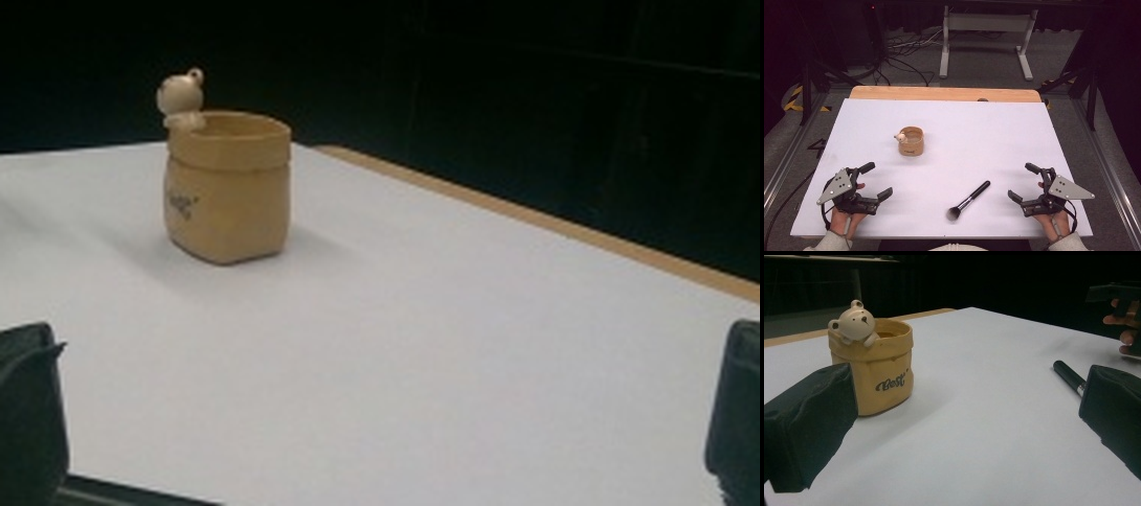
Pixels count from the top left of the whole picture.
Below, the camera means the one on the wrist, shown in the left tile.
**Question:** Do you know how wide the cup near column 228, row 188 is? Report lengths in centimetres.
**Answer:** Around 7.2 cm

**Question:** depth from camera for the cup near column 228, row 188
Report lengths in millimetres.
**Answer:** Around 379 mm

